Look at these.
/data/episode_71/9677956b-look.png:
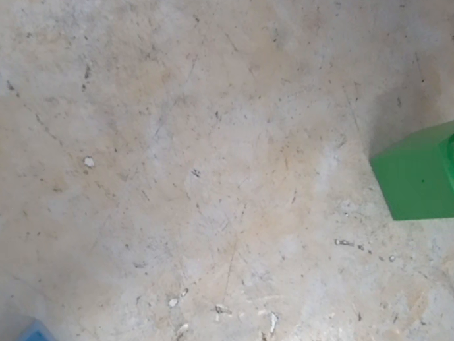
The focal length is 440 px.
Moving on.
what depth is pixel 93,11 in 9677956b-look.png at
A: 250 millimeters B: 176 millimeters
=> B
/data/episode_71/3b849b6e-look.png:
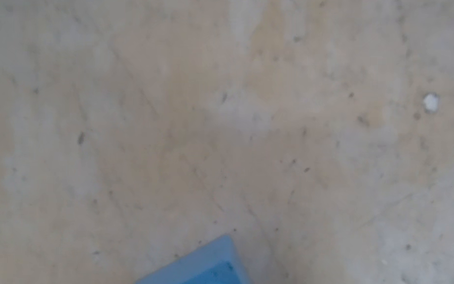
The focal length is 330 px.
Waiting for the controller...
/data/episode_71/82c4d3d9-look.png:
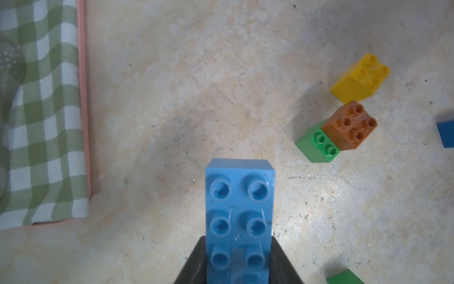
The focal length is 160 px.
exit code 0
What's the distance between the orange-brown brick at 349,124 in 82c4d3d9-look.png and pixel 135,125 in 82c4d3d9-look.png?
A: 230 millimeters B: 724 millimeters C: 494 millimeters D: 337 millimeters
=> A
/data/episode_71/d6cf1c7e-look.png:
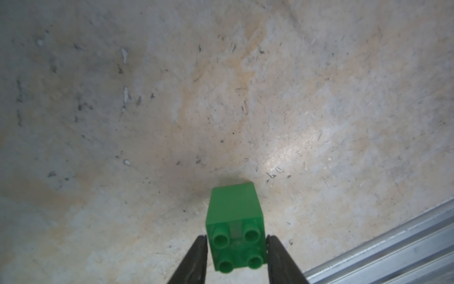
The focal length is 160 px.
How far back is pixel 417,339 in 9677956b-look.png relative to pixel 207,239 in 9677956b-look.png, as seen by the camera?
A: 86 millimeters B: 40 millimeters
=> B
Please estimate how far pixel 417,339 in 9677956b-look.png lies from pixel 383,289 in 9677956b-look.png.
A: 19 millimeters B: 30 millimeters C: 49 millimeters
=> B
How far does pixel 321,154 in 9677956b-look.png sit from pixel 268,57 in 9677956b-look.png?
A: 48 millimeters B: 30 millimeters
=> A
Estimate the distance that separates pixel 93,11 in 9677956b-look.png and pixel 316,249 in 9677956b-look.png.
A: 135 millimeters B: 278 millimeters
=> A
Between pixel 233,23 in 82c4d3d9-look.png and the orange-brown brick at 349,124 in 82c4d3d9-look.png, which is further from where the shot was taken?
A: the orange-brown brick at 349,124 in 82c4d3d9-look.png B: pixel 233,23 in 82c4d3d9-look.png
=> B
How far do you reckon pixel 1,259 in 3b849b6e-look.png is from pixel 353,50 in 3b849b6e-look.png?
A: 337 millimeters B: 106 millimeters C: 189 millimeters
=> B
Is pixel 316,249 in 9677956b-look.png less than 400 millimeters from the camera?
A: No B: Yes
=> B
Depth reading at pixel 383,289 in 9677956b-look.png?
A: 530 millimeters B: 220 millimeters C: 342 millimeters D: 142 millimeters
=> B
